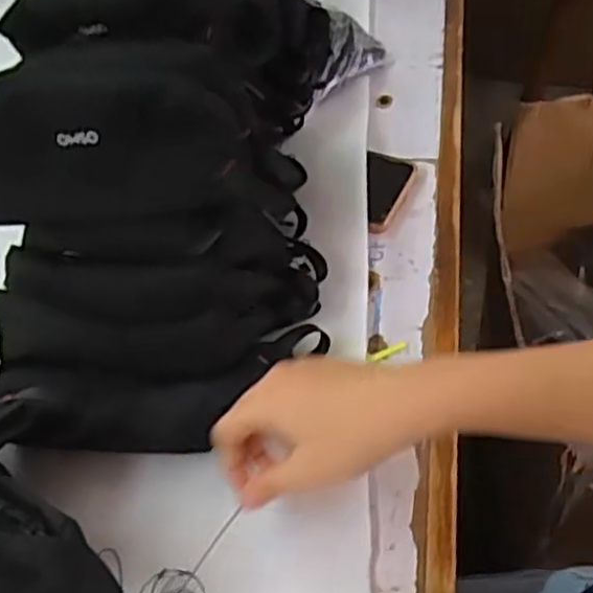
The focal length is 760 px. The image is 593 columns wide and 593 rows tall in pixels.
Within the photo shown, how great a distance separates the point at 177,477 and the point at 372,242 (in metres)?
0.240

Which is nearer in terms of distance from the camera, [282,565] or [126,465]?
[282,565]

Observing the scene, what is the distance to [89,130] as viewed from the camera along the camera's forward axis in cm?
48.5

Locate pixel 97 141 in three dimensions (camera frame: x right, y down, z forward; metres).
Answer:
(-0.122, -0.095, 0.487)

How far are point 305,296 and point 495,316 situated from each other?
468 mm

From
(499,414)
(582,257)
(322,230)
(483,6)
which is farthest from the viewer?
(483,6)

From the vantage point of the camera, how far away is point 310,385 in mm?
412

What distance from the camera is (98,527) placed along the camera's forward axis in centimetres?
46.9

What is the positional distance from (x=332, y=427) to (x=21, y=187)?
26.5 cm

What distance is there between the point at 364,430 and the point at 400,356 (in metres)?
0.151

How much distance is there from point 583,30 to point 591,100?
3.010 feet

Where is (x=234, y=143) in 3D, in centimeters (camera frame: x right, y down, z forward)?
(-3.9, -9.7, 49.6)

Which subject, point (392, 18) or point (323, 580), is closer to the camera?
point (323, 580)

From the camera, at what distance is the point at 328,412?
15.61 inches

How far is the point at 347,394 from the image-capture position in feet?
1.317

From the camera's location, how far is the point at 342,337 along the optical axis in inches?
21.19

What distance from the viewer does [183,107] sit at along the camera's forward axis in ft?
1.590

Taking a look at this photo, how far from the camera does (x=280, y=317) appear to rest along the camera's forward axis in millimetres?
541

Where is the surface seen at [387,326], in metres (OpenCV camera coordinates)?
(0.066, 0.022, 0.547)

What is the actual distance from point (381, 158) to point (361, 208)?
0.059 meters

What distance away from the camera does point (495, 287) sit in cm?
94.0

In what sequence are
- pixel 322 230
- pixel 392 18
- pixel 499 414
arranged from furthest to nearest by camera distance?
pixel 392 18 > pixel 322 230 > pixel 499 414

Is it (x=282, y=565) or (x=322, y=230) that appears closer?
(x=282, y=565)
